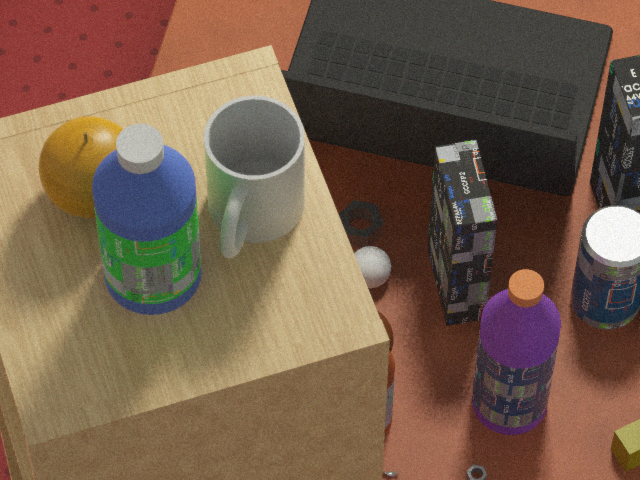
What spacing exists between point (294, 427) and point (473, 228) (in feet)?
1.619

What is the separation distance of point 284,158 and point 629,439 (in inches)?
24.73

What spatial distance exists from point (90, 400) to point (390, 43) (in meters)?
0.915

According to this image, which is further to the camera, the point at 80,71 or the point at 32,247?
the point at 80,71

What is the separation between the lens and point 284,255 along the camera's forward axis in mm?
1764

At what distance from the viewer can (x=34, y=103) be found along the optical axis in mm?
3551

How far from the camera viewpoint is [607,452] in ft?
7.590

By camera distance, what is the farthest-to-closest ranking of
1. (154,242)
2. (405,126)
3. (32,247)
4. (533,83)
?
(533,83) → (405,126) → (32,247) → (154,242)

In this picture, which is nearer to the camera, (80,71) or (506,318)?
(506,318)

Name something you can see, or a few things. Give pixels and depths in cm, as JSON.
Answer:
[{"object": "laptop", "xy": [452, 71], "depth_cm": 251.9}, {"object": "mug", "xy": [254, 151], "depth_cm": 178.9}]

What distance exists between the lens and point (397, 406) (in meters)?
2.337

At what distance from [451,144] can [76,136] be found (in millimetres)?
608

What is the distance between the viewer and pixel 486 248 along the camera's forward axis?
227.2 centimetres

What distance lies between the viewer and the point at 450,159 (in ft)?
7.433

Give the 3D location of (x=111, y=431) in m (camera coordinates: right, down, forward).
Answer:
(-0.140, 0.129, 1.707)

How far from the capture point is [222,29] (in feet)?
8.401

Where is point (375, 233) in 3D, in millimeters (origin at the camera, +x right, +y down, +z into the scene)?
(53, -6, 2417)

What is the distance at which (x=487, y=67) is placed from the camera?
99.26 inches
